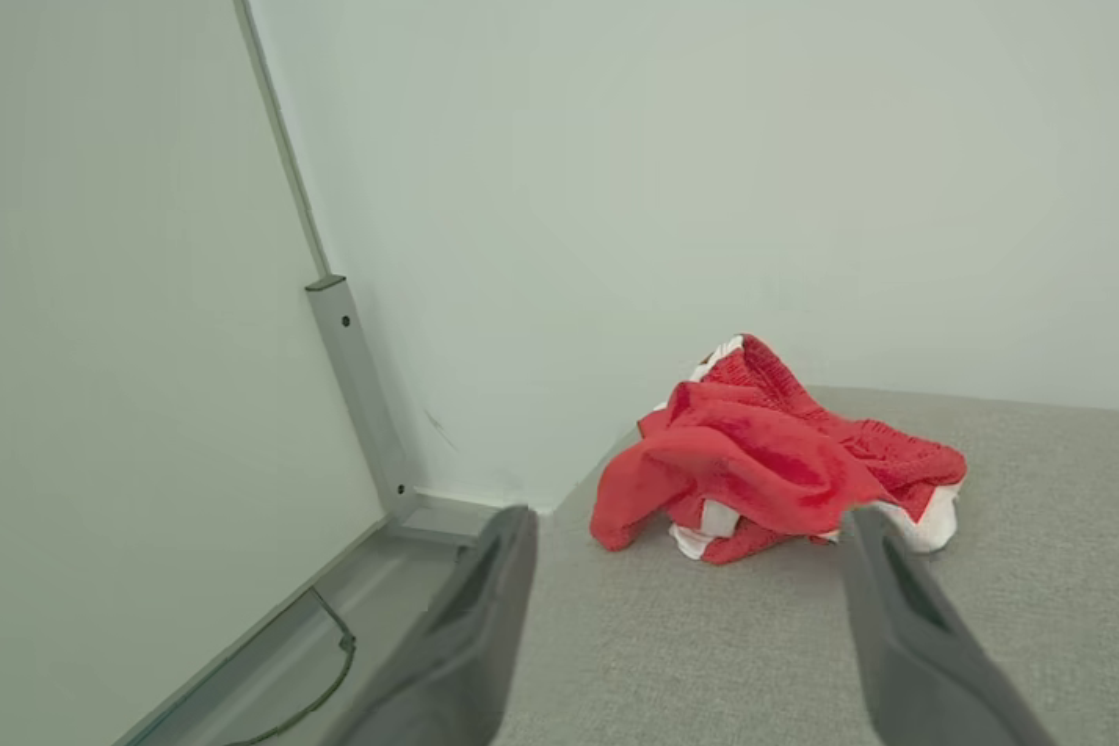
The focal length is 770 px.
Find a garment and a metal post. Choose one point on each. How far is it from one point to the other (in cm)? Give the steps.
Garment: pixel (774, 459), depth: about 33.9 cm
Metal post: pixel (348, 378), depth: about 84.5 cm
Offset across the image: about 41.2 cm
Depth offset = 84.5 - 33.9 = 50.6 cm
Straight-line distance = sqrt(offset across the image^2 + depth offset^2) = sqrt(41.2^2 + 50.6^2) = 65.3 cm
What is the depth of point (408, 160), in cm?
76.0
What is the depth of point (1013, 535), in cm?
36.1
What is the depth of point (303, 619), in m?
0.875
